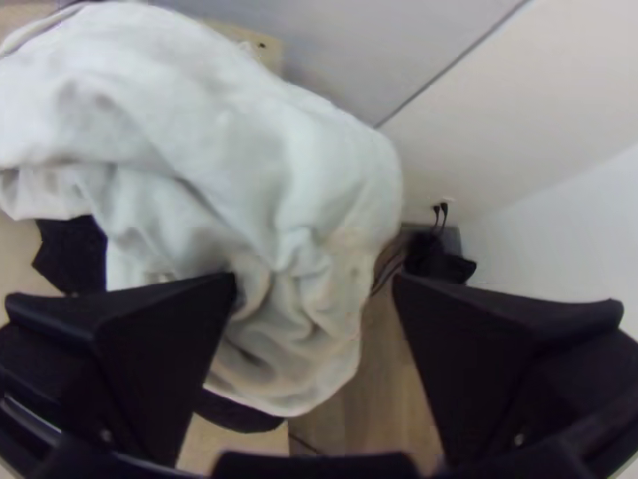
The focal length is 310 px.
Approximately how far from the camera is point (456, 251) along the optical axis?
4.560 ft

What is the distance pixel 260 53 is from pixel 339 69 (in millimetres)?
205

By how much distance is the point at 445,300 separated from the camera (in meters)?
0.079

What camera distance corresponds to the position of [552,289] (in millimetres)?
929

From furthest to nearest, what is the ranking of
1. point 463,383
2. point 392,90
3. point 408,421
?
point 408,421 → point 392,90 → point 463,383

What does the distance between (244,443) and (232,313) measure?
0.397 feet

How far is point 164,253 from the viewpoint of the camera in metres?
0.092

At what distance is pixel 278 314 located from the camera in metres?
0.102

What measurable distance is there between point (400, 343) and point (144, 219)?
4.327 ft

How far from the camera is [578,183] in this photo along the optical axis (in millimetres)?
811

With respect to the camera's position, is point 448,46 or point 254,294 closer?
point 254,294

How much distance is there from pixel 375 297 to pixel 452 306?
121.4 centimetres

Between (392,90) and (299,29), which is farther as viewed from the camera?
(392,90)

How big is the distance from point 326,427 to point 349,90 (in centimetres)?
111.0

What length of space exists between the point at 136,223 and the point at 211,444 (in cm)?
14.4

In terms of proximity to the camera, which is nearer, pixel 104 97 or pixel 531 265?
pixel 104 97

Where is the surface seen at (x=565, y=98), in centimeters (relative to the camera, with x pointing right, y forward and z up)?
(52.1, 42.5, 27.3)

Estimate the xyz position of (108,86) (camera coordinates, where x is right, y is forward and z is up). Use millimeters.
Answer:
(-76, 79, 52)

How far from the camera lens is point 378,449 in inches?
41.98

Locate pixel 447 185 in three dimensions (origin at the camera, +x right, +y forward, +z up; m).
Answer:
(0.395, 0.869, 0.157)

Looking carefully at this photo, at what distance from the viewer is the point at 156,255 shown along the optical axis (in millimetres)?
93

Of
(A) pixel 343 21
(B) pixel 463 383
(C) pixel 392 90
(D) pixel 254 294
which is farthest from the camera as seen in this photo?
(C) pixel 392 90

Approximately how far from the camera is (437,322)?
0.083m
